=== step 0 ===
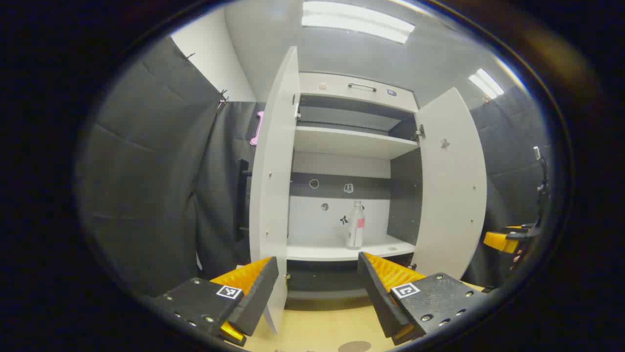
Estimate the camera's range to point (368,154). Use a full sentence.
Measured from the camera, point (368,154) is 73.2 centimetres away.
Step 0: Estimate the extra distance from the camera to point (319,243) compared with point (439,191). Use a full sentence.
Measured from the camera, point (319,243) sits behind point (439,191) by 20.9 centimetres.
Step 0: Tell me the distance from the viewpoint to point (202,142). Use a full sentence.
From where the picture was taken, point (202,142) is about 87.7 centimetres away.
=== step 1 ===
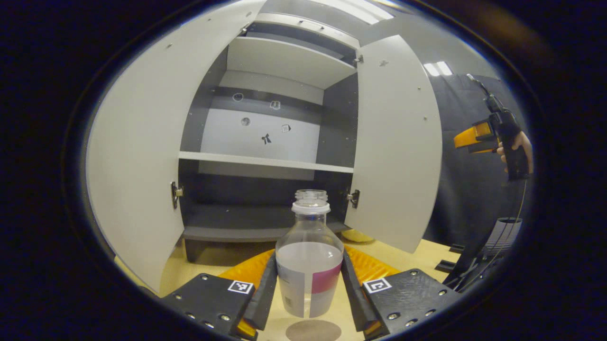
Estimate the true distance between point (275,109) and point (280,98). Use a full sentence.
Point (275,109) and point (280,98) sit about 3.1 centimetres from each other.
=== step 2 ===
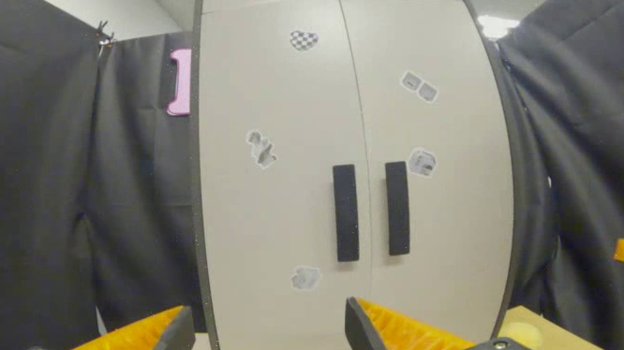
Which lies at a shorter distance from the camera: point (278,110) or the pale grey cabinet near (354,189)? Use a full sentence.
Point (278,110) and the pale grey cabinet near (354,189) differ in depth, and the closer of them is the pale grey cabinet near (354,189).
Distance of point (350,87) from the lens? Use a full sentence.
In camera coordinates, point (350,87) has a depth of 43.6 centimetres.
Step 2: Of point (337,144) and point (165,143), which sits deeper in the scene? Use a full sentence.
Between point (337,144) and point (165,143), the greater distance from the camera belongs to point (165,143).
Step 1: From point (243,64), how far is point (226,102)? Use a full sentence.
Taking depth into account, point (243,64) and point (226,102) are 9.2 centimetres apart.
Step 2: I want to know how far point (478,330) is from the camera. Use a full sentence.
The camera depth at point (478,330) is 41.2 centimetres.
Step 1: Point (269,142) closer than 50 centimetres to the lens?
yes
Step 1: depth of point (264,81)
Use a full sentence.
In camera coordinates, point (264,81) has a depth of 24.2 centimetres.
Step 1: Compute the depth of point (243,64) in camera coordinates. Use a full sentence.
From the lens, point (243,64) is about 19.5 centimetres away.
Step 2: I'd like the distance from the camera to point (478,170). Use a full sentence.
Point (478,170) has a depth from the camera of 42.1 centimetres.
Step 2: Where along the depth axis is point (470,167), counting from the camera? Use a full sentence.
Along the camera's viewing axis, point (470,167) is 42.2 centimetres out.
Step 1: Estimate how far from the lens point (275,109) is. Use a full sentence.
Point (275,109) appears at a camera distance of 26.7 centimetres.
